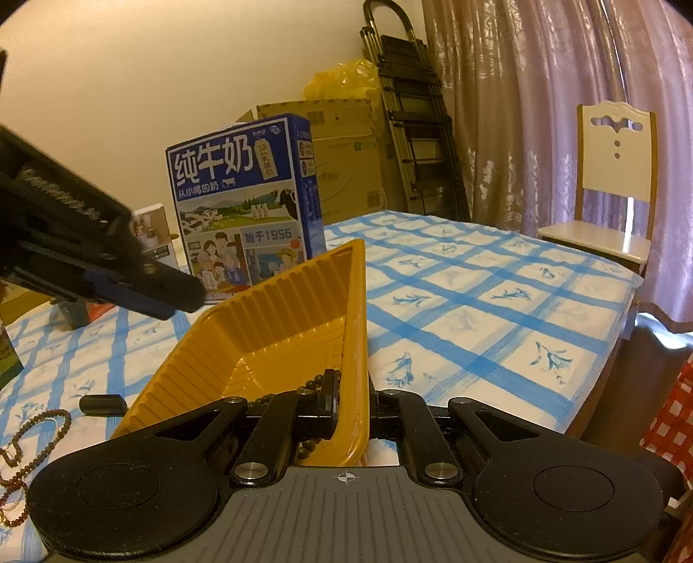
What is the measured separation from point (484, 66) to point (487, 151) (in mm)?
484

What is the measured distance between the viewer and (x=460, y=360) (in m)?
0.313

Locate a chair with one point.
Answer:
(614, 173)

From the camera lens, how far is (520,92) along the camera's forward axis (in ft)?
3.708

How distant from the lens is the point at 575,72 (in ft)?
2.880

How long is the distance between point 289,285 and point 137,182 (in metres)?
1.135

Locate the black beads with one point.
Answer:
[312, 383]

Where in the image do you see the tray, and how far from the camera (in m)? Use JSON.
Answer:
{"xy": [277, 312], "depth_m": 0.328}

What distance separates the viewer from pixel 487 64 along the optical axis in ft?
3.987

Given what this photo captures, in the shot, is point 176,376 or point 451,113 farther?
point 451,113

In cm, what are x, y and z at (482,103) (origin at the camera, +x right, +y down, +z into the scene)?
(70.8, -101.5, 135.2)

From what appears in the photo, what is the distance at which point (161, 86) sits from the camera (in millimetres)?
946

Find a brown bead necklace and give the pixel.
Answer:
(39, 433)

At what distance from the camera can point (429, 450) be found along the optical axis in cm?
6.3

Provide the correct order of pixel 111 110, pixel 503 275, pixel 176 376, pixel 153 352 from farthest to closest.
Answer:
pixel 111 110, pixel 503 275, pixel 153 352, pixel 176 376

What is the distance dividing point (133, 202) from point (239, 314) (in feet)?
3.580

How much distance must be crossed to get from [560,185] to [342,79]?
1077 millimetres

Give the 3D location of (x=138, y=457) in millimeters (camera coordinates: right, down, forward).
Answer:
(-44, 34, 53)

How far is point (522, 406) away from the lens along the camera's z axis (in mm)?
238

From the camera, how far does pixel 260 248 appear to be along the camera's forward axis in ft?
1.549

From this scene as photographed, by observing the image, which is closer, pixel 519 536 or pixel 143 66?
pixel 519 536
